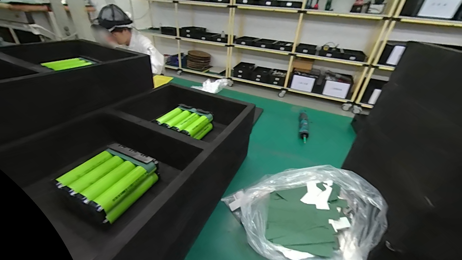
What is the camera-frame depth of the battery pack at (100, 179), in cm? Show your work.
Edges: (72, 210), (154, 158)
Real size parallel to the image plane ≈ 20.9 cm
Size in pixels = √((154 - 72)² + (210 - 158)²) = 97 px
Focal length ≈ 190 px
Depth = focal length · real size / size in pixels = 190 · 20.9 / 97 = 40.9 cm
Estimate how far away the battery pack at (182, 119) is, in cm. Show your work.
Edges: (152, 121), (213, 117)
Real size parallel to the image plane ≈ 19.6 cm
Size in pixels = √((213 - 152)² + (121 - 117)²) = 61 px
Depth = focal length · real size / size in pixels = 190 · 19.6 / 61 = 61.0 cm
